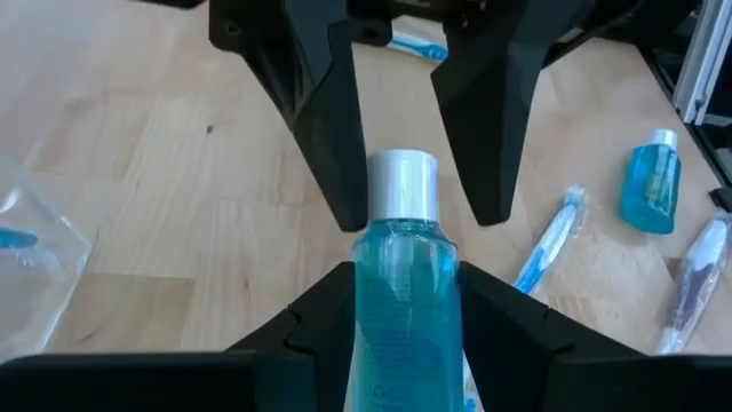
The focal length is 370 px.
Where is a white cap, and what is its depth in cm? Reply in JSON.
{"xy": [403, 169], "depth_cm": 10.0}
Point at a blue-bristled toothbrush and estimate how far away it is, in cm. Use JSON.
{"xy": [407, 44], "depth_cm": 29.1}
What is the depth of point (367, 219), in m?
0.101
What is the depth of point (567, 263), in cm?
22.0
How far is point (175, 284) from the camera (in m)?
0.169
